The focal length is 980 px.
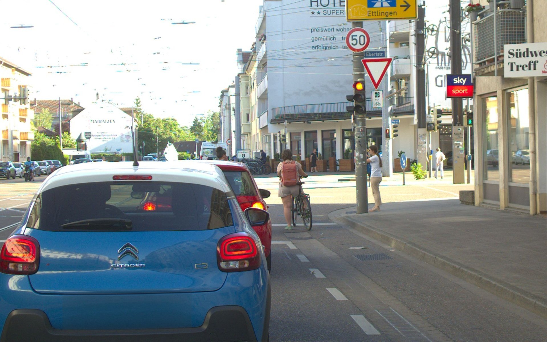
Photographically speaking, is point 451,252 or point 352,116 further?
point 352,116

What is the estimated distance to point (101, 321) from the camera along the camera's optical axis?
5.51 meters

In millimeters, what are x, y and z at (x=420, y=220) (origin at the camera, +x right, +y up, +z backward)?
(2971, -1058, -19527)

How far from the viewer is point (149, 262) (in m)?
5.59

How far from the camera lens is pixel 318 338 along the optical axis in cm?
839

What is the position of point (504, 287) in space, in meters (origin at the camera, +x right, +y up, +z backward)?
(2.46, -1.26, -10.34)

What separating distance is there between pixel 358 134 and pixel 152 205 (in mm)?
64799

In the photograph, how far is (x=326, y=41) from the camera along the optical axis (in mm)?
73997

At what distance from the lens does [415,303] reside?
10.0 m

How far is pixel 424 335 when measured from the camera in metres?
8.45

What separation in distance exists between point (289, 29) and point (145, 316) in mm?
69435

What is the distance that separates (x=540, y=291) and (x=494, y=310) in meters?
0.67

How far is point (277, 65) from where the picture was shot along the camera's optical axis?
74039 mm

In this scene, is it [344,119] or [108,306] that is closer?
[108,306]

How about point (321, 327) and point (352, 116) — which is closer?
point (321, 327)

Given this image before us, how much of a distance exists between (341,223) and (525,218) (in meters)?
4.38

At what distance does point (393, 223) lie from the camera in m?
19.4

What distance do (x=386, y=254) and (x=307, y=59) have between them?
59715 mm

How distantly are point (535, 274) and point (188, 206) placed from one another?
646cm

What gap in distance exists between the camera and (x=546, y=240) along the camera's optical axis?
14.6 metres

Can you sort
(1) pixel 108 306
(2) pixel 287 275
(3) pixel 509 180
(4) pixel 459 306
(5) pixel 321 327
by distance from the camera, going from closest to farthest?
(1) pixel 108 306 < (5) pixel 321 327 < (4) pixel 459 306 < (2) pixel 287 275 < (3) pixel 509 180

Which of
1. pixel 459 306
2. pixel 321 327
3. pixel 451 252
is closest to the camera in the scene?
pixel 321 327

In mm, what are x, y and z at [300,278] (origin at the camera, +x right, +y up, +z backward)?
(364, -1383, -12221)
